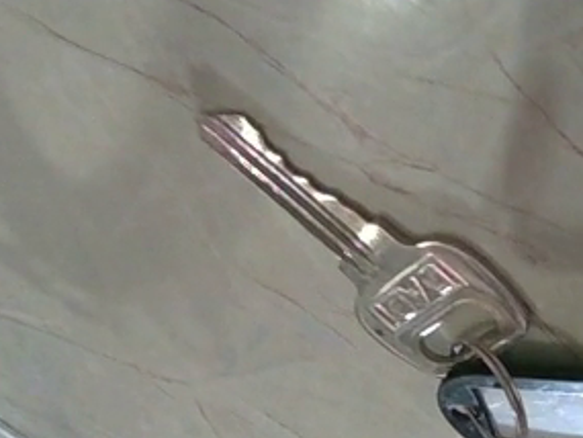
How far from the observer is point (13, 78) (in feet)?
0.43

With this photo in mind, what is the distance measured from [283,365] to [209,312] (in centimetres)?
1.6

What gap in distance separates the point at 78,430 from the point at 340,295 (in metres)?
0.12

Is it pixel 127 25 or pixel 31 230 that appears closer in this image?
pixel 127 25

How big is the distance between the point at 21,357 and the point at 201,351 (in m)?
0.07

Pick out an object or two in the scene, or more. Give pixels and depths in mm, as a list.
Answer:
- single silver key (348, 226): 114 mm

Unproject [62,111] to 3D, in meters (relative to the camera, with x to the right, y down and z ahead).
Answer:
(-0.035, -0.017, 0.130)

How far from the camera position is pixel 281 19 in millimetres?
97

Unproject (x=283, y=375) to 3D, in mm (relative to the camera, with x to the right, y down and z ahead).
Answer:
(-1, 29, 148)

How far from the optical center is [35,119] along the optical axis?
0.14 meters

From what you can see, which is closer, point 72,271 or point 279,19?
point 279,19

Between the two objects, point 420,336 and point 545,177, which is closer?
point 545,177

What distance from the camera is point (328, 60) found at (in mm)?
97

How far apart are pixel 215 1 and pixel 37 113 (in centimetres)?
4.7

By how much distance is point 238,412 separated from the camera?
0.545 feet

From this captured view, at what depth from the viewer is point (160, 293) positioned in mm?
151

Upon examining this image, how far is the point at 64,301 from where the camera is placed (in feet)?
0.56

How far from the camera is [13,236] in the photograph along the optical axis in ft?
0.54
